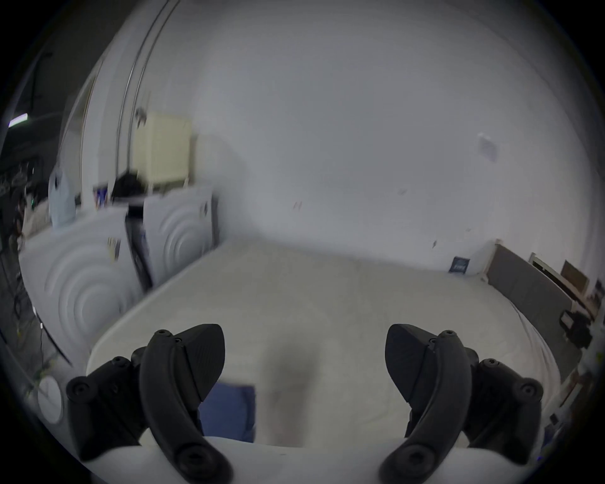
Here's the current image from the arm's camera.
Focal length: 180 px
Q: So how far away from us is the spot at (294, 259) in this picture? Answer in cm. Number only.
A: 99.8
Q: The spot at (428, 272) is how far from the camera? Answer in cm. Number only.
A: 102.0
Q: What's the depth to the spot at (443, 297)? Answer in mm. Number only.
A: 749
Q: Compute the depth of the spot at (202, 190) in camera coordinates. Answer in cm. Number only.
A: 100.2
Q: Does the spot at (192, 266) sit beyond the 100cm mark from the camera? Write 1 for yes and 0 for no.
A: 0
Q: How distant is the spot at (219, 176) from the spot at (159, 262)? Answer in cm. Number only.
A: 76.9
